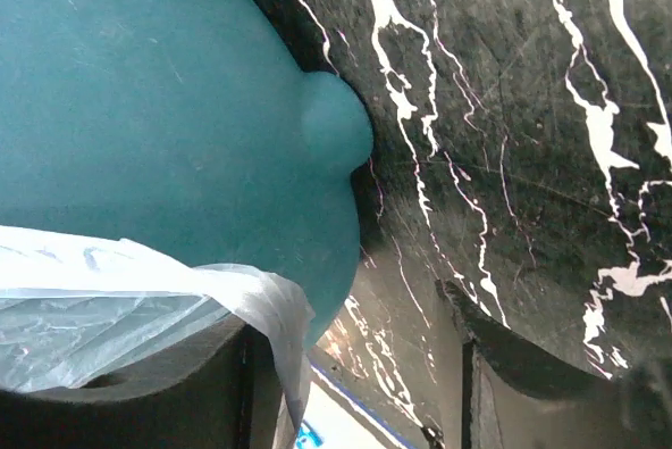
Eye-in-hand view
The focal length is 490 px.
fingertip distance (the trash bag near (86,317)): 7 centimetres
